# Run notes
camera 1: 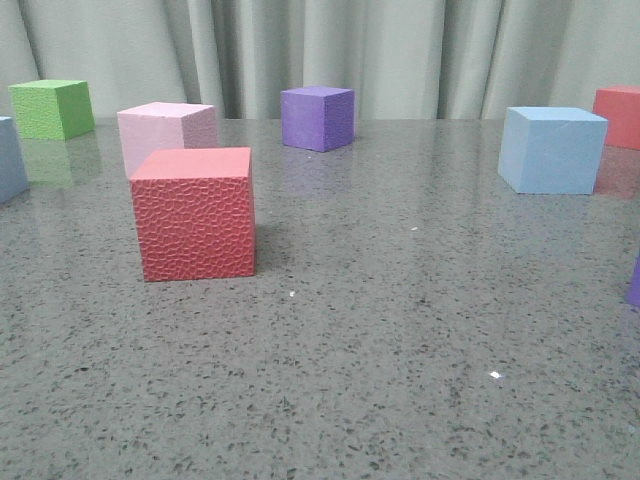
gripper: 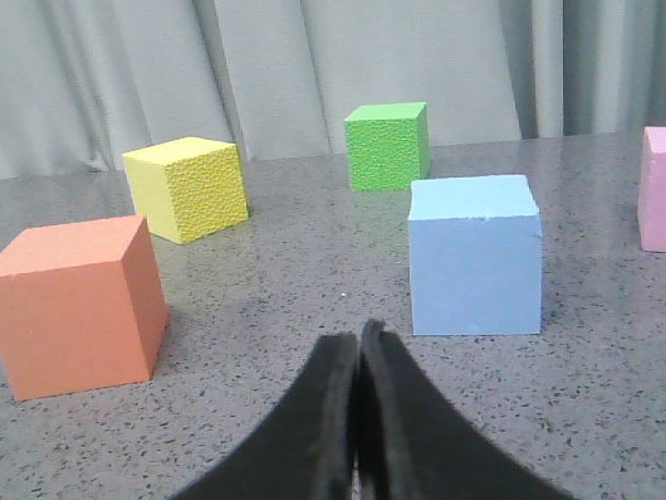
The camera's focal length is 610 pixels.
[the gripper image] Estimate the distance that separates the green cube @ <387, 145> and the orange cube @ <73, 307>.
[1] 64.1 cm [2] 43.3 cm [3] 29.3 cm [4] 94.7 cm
[3] 29.3 cm
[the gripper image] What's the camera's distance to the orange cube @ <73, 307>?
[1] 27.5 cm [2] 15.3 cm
[1] 27.5 cm
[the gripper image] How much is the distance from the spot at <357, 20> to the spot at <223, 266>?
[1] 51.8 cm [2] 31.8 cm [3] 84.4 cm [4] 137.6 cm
[2] 31.8 cm
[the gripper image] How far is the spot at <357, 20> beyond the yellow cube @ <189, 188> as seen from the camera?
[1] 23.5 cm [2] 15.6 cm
[2] 15.6 cm
